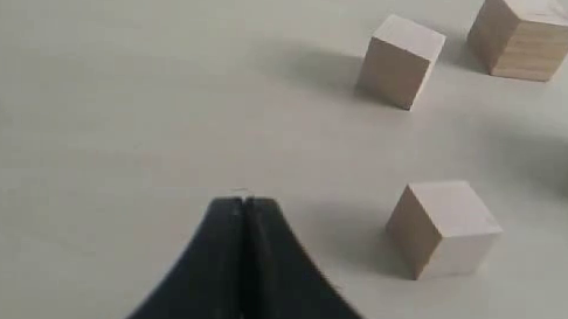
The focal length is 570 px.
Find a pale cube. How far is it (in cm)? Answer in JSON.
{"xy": [403, 59], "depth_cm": 43.7}
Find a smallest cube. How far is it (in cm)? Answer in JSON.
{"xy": [443, 226], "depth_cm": 31.0}
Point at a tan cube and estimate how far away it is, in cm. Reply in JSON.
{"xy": [524, 33], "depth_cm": 49.9}
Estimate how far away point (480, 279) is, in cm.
33.5
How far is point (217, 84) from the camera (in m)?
0.442
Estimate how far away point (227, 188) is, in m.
0.357
